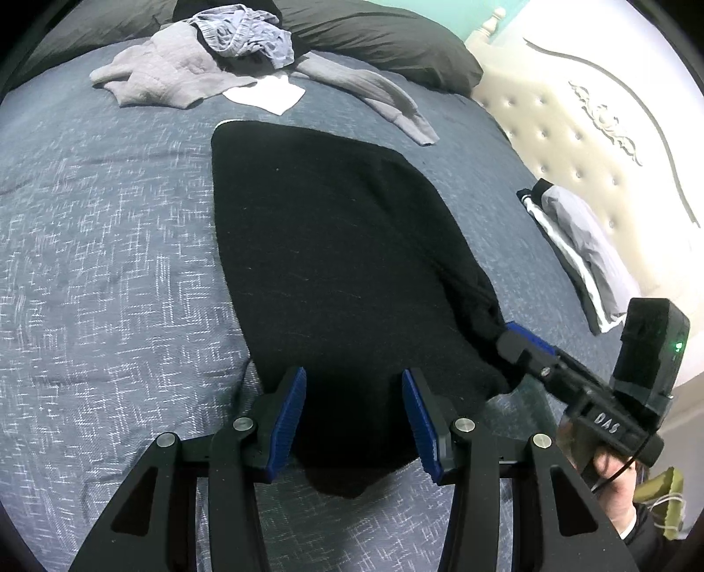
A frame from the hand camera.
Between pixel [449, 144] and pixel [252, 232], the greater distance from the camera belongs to pixel [449, 144].
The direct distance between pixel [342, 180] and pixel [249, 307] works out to 12.9 centimeters.
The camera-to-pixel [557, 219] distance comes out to 46.4 centimeters.
